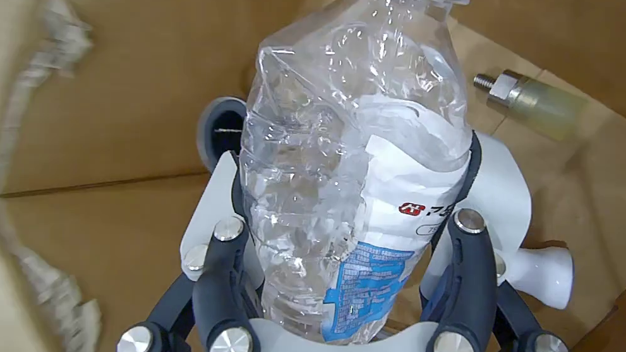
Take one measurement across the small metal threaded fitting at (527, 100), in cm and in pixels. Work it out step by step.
Actual size ≈ 2.6 cm
Edge pixels: (520, 122), (536, 79)
Size in pixels = √((536 − 520)² + (122 − 79)²) = 46 px
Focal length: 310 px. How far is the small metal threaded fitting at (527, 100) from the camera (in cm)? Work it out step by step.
Distance = focal length × actual size ÷ size in pixels = 310 × 2.6 ÷ 46 = 17.5 cm
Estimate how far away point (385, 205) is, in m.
0.087
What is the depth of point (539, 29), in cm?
13.7
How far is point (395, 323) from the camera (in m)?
0.214
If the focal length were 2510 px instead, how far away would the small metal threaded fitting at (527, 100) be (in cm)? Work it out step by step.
Distance = focal length × actual size ÷ size in pixels = 2510 × 2.6 ÷ 46 = 141.9 cm
